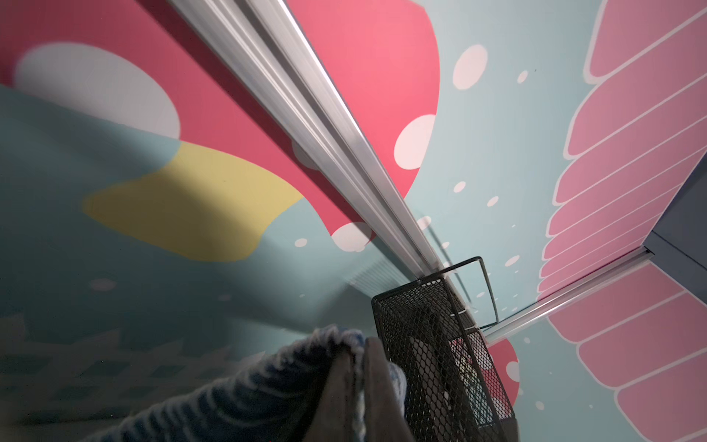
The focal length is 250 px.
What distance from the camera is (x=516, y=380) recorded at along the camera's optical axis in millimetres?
701

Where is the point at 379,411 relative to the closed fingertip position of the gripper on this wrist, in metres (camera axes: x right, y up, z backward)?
(0.006, 0.005, 0.033)

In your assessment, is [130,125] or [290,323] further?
[290,323]

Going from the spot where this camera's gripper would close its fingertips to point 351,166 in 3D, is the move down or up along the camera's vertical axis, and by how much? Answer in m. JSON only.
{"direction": "up", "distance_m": 0.077}

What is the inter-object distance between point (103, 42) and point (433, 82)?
18.1 cm

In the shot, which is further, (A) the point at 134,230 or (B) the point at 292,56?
(A) the point at 134,230

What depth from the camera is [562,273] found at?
0.641 meters

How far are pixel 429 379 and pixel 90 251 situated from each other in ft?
0.977

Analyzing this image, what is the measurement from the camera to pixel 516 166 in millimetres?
281

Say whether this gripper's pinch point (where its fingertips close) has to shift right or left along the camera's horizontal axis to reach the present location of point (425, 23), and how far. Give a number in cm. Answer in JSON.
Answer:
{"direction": "right", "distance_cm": 4.2}

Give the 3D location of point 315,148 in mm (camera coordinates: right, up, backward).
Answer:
(-20, 31, -124)

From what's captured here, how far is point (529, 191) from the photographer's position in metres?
0.326

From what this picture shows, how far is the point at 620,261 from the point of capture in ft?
2.275

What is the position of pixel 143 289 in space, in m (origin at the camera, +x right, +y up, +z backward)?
(-0.177, -0.057, -0.205)

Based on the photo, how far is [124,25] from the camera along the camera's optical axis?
0.346ft

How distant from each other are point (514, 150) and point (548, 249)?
35.1 centimetres

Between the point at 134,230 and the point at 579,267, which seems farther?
the point at 579,267

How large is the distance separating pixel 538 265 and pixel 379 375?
61.3cm

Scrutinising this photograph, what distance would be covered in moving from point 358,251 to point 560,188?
1.000ft

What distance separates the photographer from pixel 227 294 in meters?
0.248

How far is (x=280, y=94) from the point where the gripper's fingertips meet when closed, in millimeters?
103

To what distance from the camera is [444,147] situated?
224mm

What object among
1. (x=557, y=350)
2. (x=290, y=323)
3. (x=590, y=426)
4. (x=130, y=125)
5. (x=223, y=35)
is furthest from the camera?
(x=557, y=350)

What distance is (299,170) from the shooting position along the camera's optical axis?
183 millimetres

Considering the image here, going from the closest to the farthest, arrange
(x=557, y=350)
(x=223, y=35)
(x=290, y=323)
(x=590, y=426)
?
1. (x=223, y=35)
2. (x=290, y=323)
3. (x=590, y=426)
4. (x=557, y=350)

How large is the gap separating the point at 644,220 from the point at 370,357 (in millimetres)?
827

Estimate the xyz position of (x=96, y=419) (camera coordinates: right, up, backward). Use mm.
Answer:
(-322, -237, -306)
